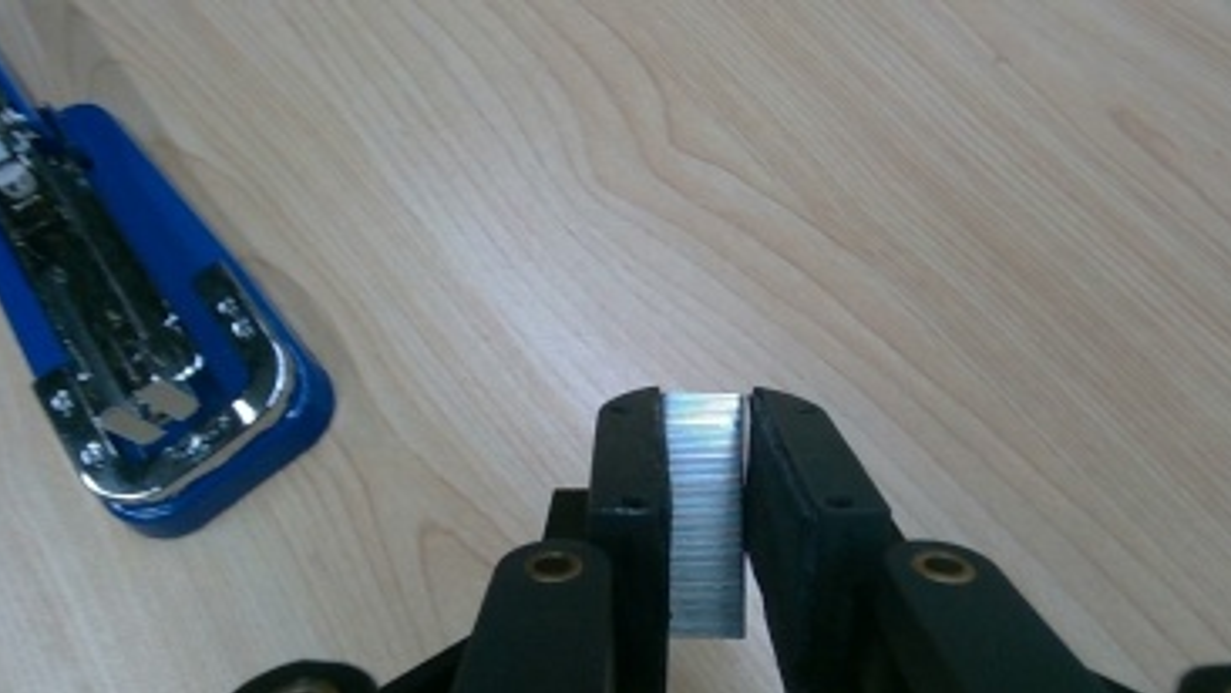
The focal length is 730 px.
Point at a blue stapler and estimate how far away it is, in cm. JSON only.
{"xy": [183, 388], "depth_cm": 16.0}
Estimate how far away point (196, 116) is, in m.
0.23
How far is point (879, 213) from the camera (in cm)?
19.9
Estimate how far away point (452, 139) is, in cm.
21.6
